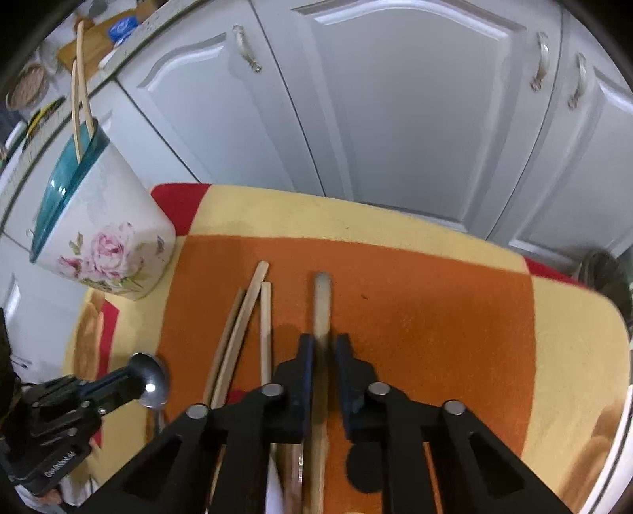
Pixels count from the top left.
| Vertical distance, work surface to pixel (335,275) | 0 inches |
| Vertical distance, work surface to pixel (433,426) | 2 inches |
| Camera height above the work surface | 5 inches |
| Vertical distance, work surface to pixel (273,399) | 2 inches |
